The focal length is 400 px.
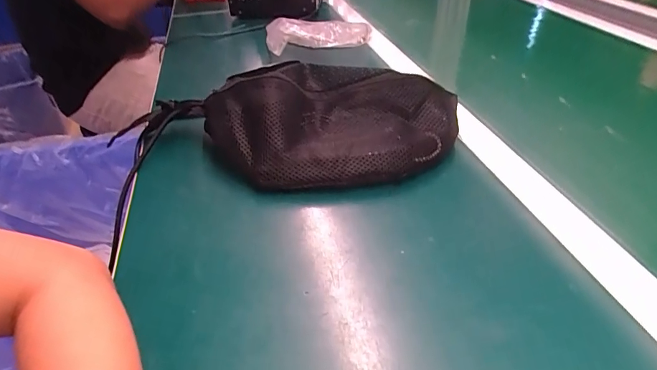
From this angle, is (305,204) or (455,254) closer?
(455,254)

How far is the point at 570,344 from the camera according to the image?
256 mm

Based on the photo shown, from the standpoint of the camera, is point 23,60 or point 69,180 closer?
point 69,180

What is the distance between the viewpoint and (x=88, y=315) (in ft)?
0.74

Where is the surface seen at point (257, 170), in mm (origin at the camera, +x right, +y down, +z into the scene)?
(-68, -14, 382)

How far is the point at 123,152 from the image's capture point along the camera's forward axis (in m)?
0.80

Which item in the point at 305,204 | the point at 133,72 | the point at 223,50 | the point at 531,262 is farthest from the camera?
the point at 133,72

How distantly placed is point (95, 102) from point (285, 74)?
72.5 centimetres

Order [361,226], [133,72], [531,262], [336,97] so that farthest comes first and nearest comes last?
[133,72]
[336,97]
[361,226]
[531,262]

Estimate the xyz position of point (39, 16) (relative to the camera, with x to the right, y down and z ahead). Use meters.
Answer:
(-0.608, -0.356, 0.848)

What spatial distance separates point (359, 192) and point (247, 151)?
0.380 feet

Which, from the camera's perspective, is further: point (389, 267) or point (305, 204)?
point (305, 204)

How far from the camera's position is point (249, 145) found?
0.39 meters

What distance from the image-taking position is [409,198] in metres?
0.38

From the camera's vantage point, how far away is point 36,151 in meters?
0.76

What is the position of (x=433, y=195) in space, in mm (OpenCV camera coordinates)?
(98, 10, 374)

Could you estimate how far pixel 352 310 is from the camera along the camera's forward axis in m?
0.28

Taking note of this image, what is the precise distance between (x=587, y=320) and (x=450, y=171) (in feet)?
0.60

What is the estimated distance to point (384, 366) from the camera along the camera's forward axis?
0.823ft

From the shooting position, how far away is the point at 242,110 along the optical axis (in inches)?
16.10

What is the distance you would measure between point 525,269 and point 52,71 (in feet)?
3.46

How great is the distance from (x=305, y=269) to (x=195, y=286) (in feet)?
0.28

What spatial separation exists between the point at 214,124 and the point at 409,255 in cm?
25.6
